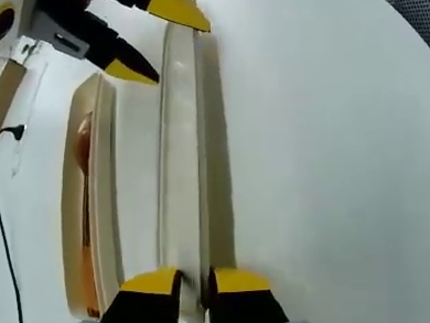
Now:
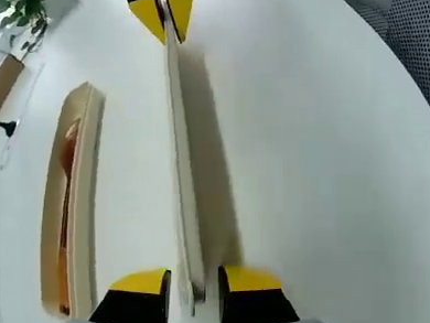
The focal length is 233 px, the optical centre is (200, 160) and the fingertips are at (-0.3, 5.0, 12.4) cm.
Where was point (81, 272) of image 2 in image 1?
[107, 272]
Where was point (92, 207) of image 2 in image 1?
[114, 203]
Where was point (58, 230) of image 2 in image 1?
[80, 230]
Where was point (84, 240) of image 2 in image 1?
[108, 239]
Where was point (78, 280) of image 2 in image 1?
[106, 281]
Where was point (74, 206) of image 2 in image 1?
[94, 204]
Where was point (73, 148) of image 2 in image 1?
[88, 143]
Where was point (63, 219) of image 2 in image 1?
[84, 218]
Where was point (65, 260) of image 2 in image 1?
[90, 261]
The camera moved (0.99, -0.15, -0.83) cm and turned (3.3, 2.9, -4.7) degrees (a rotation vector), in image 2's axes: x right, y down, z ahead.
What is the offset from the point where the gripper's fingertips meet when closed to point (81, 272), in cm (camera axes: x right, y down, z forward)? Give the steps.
Match in image 1: (107, 272)
Lens distortion: too large to triangulate
Estimated depth: about 14.7 cm
Right of the camera: about -9.2 cm
Down from the camera: about 8.6 cm
Offset = (right, down, depth) - fingertips = (-9.2, 8.6, 14.7) - (-0.3, 5.0, 12.4) = (-8.9, 3.6, 2.3) cm
If I closed now, would that point be between the fingertips? no
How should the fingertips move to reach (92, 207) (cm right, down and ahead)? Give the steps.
Match in image 1: (114, 203)
Lens distortion: too large to triangulate
Estimated depth: about 18.3 cm
Right of the camera: about -9.4 cm
Down from the camera: about 4.1 cm
Offset = (right, down, depth) - fingertips = (-9.4, 4.1, 18.3) - (-0.3, 5.0, 12.4) = (-9.1, -0.9, 5.9) cm
If I closed now, would that point be between the fingertips? no
